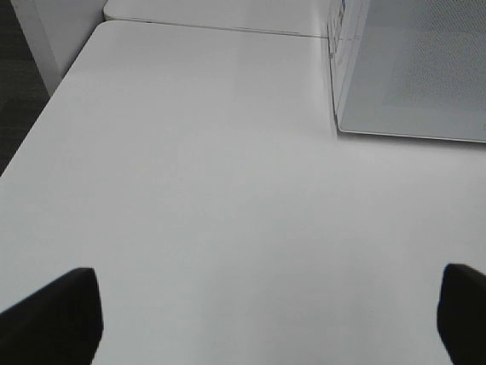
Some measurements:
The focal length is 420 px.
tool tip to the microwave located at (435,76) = 39.8 cm
